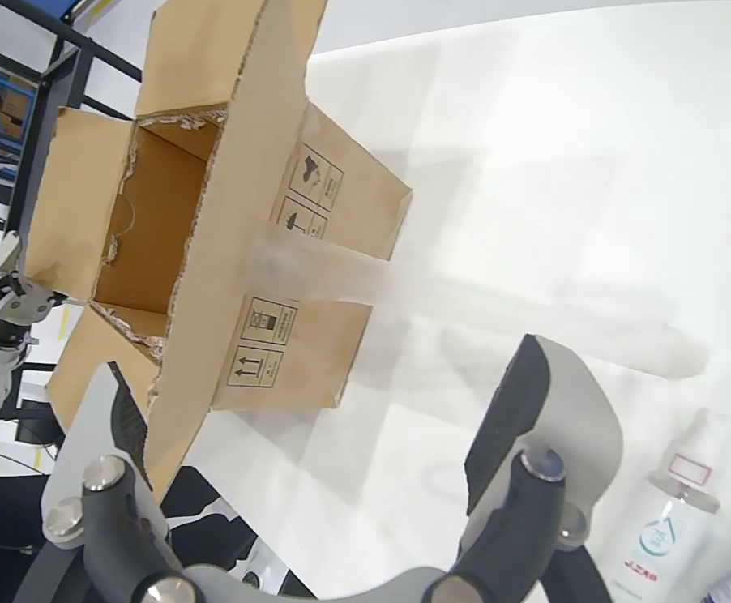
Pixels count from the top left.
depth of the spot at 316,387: 38 centimeters
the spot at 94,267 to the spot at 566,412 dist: 53 centimeters
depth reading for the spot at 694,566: 24 centimeters
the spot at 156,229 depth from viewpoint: 49 centimeters
